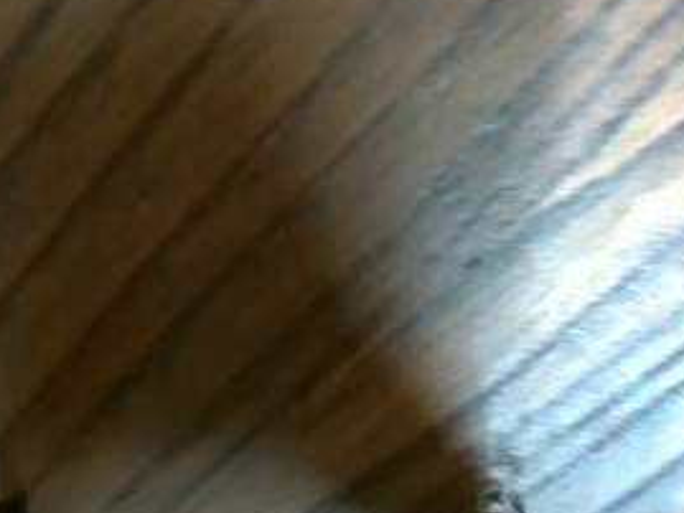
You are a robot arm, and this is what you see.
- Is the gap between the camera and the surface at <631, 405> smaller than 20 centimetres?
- Yes
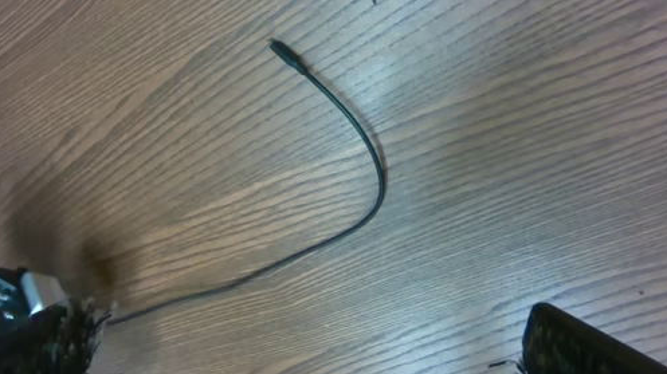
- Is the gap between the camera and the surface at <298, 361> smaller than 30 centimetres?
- No
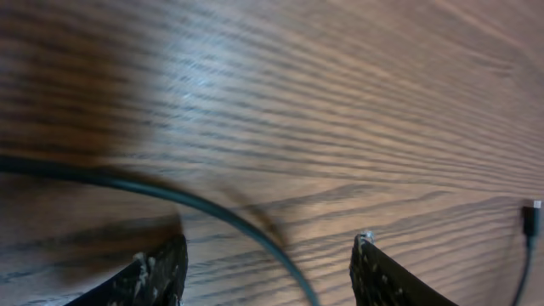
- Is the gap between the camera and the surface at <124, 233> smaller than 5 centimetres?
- No
